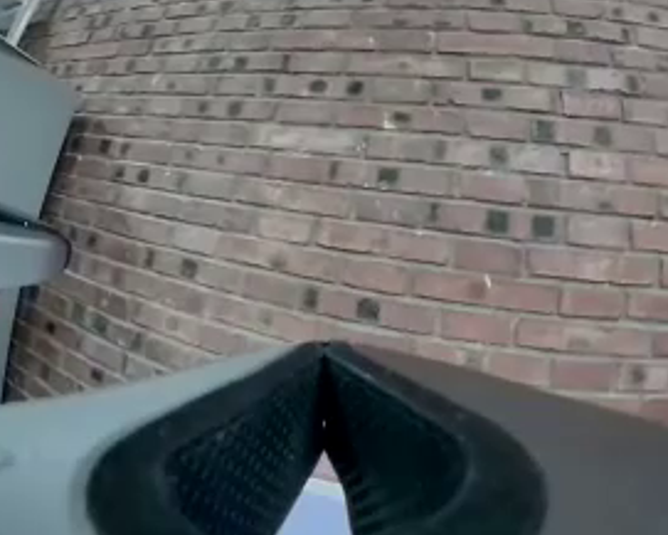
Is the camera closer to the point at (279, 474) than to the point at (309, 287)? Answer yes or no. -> Yes
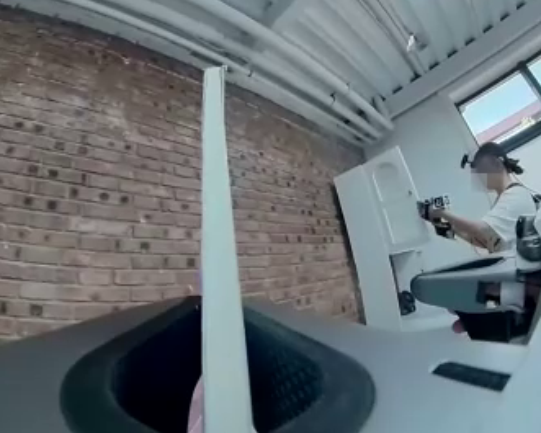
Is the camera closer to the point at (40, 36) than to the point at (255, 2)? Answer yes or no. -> Yes
